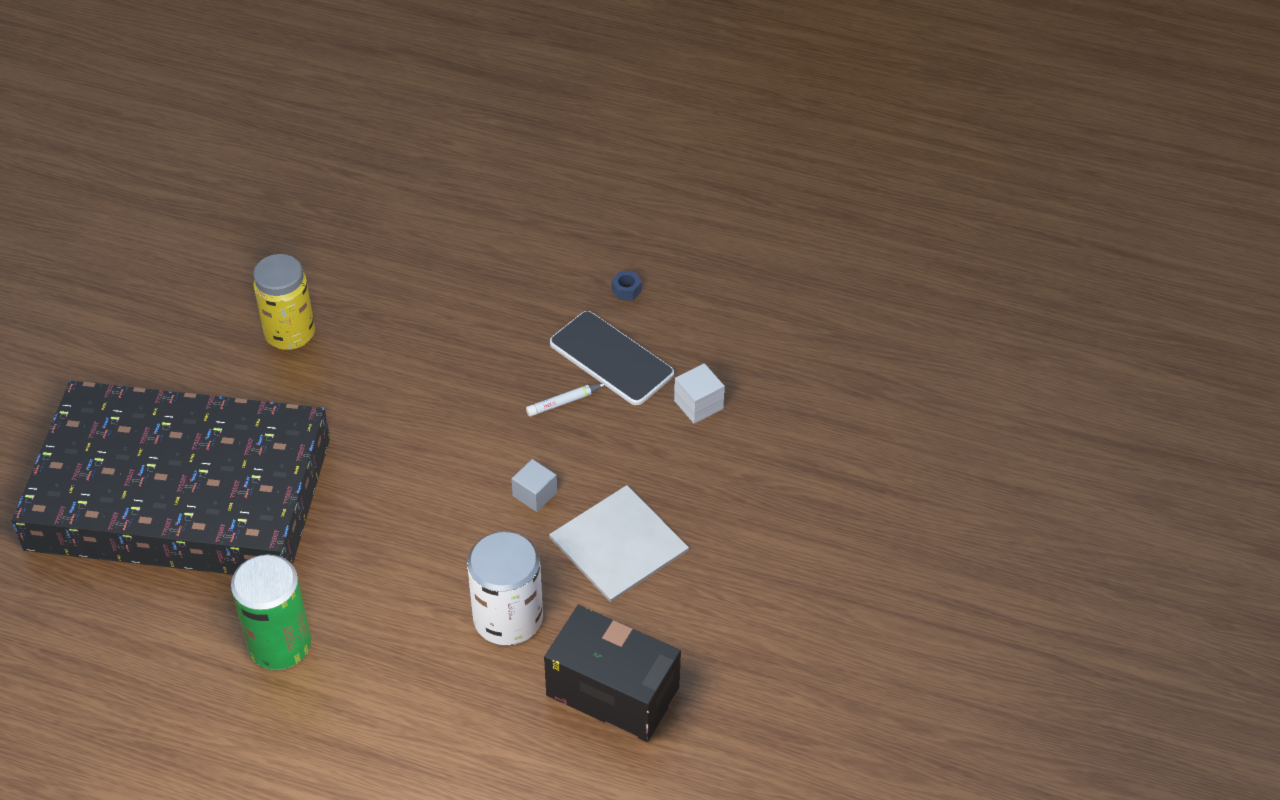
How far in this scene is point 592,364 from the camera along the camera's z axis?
90.78 inches

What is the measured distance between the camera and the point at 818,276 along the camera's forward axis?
2.409 m

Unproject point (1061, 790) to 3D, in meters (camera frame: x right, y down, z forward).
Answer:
(0.420, 0.389, 1.966)

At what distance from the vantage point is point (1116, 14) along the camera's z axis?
2.728 m

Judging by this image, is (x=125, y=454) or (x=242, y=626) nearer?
(x=242, y=626)

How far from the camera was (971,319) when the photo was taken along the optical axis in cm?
236.6

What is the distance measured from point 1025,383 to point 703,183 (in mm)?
495

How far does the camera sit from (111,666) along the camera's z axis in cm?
204.9

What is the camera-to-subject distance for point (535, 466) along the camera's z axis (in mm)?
2176

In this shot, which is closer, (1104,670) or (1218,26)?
(1104,670)

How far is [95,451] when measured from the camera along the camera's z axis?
7.079ft

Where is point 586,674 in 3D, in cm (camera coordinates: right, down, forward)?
(-5.3, 27.3, 195.8)

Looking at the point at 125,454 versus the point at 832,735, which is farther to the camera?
the point at 125,454

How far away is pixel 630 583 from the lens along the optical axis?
2.113 metres

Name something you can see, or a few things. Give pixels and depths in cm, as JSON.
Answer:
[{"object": "block", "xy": [534, 485], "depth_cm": 215.9}, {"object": "phone", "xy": [612, 358], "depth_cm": 231.2}]

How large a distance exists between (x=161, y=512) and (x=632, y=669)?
54.4cm

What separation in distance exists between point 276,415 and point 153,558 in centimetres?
20.7

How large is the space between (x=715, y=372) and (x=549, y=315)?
21.6 centimetres
